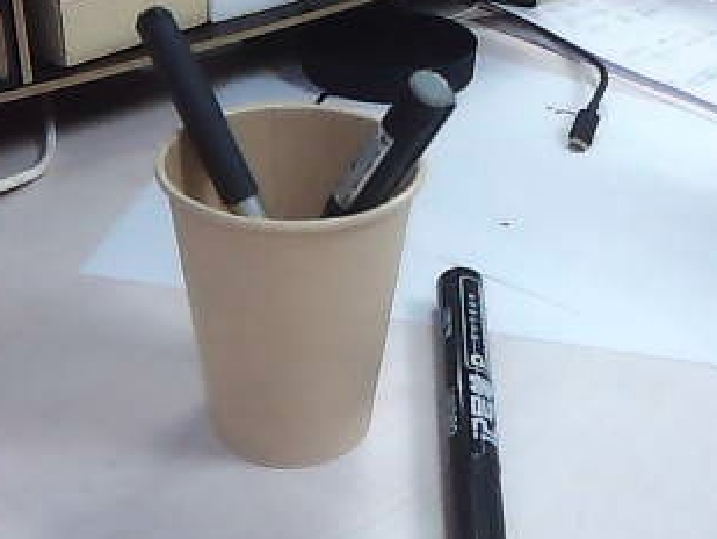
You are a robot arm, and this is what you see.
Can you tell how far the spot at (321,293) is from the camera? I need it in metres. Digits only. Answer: 0.281
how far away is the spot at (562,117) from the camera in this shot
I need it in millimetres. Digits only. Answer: 548
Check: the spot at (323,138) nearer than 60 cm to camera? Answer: yes
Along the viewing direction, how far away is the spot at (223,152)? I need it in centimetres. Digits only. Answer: 29.9
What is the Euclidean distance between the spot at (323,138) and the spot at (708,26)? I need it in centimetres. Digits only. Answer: 43.9
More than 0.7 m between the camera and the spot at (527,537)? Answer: no
